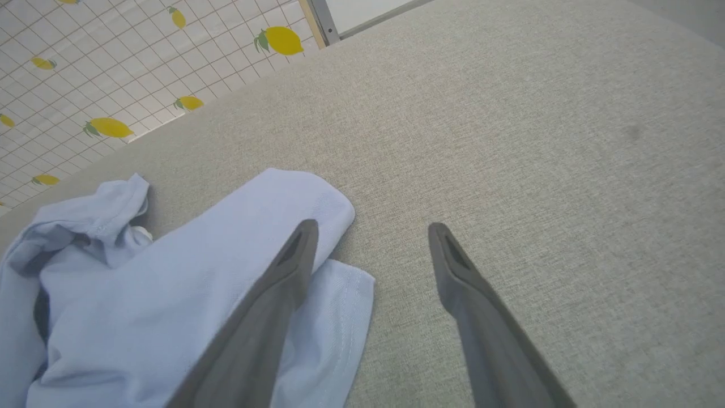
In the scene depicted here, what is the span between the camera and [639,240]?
13.8 centimetres

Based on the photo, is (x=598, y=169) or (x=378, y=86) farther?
(x=378, y=86)

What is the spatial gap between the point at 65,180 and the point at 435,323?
0.494 metres

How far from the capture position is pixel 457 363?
0.134 m

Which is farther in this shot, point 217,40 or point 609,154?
point 217,40

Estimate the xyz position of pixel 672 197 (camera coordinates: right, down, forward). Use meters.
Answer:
(0.167, -0.004, 0.144)

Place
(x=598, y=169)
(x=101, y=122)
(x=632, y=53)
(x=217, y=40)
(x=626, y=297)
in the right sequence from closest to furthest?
(x=626, y=297), (x=598, y=169), (x=632, y=53), (x=217, y=40), (x=101, y=122)

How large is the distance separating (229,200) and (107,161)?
0.263m

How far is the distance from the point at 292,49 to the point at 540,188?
0.742 metres

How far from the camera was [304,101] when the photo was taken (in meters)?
0.274

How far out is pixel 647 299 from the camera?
125 mm

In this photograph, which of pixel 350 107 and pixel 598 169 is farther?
pixel 350 107

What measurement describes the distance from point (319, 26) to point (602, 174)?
0.814 m

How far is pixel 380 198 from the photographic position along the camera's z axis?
18.8 centimetres

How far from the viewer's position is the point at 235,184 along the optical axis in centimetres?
23.6

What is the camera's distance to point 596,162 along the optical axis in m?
0.165

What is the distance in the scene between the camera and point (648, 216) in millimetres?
143

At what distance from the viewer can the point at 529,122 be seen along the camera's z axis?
0.626ft

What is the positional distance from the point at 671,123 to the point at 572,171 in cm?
7.4

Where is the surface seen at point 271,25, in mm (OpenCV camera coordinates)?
(-222, -434, 669)

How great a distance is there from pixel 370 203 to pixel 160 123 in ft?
2.840

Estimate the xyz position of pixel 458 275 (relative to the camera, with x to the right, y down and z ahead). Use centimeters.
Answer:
(2.9, 2.1, 8.4)

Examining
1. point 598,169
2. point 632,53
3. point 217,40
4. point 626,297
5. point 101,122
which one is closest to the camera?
point 626,297
